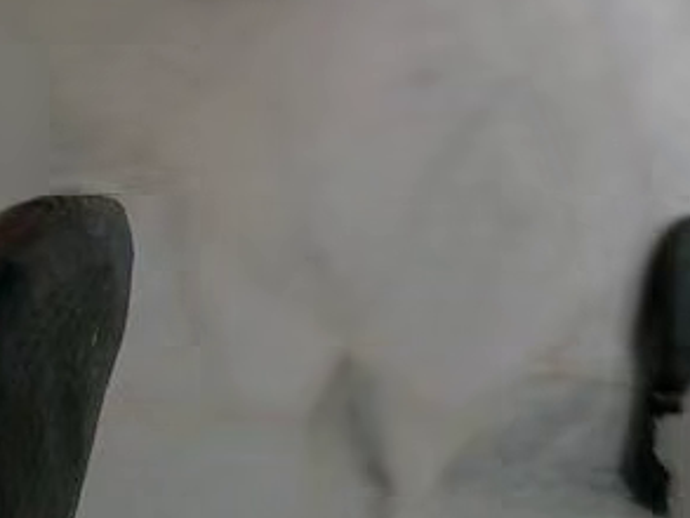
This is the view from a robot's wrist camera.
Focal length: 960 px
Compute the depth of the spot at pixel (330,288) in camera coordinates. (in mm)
723 millimetres

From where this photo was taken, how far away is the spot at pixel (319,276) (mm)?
727 millimetres

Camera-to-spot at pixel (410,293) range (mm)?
707 millimetres

